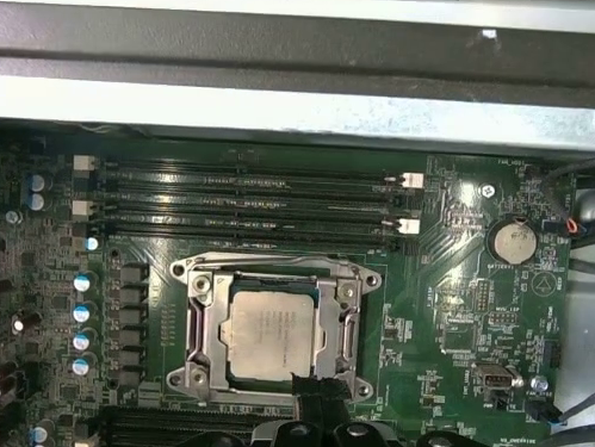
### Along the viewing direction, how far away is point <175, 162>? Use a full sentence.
Measured from the camera, point <175, 162> is 9.0 in away.

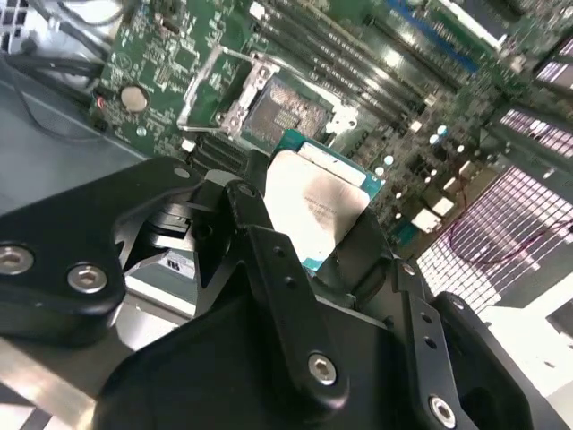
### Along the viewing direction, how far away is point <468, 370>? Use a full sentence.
Measured from the camera, point <468, 370> is 3.8 in away.

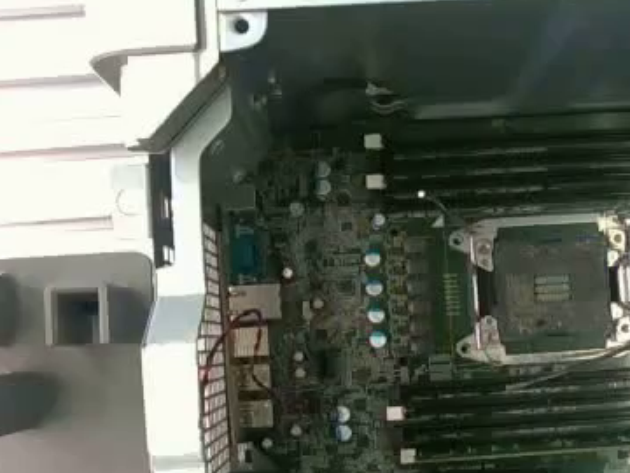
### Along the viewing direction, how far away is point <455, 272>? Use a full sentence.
Measured from the camera, point <455, 272> is 14.1 in away.

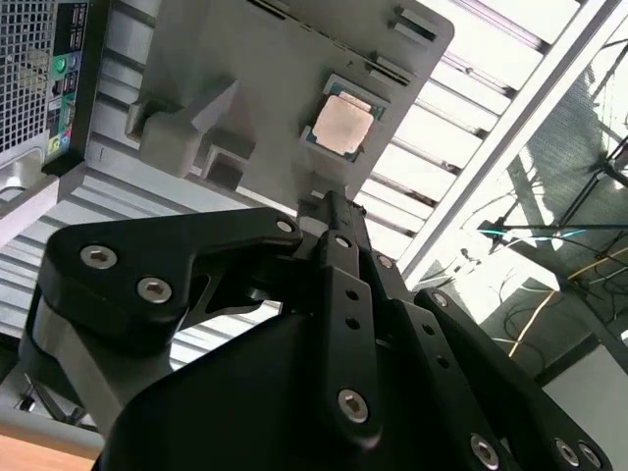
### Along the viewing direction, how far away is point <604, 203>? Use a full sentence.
Measured from the camera, point <604, 203> is 50.4 in away.

